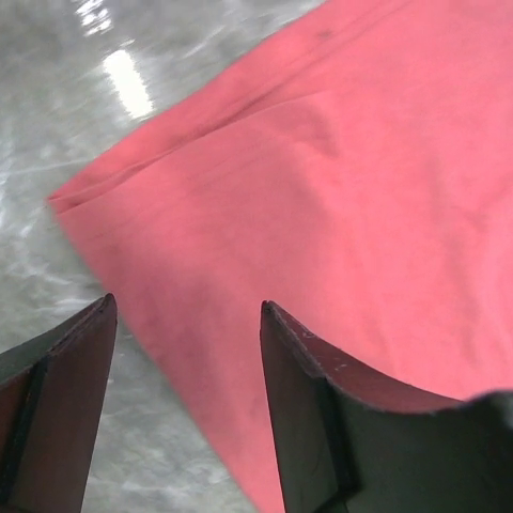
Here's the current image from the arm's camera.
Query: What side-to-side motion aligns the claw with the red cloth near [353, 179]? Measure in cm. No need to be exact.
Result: It comes to 8 centimetres to the right.
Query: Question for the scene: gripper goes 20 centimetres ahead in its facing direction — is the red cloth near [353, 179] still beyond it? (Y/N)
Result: N.
